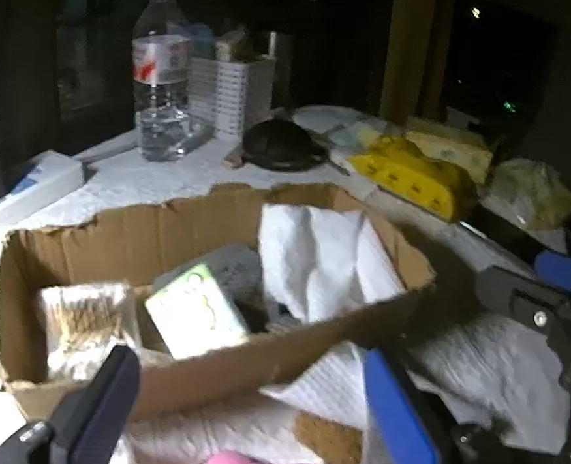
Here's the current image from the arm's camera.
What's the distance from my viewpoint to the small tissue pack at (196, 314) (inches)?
8.7 in.
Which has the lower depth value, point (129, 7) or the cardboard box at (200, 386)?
The cardboard box at (200, 386).
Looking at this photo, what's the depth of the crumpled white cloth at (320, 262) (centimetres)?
29.8 cm.
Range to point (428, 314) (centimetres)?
31.7 cm.
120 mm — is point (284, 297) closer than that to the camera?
Nope.
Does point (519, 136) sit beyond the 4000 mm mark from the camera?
Nope.
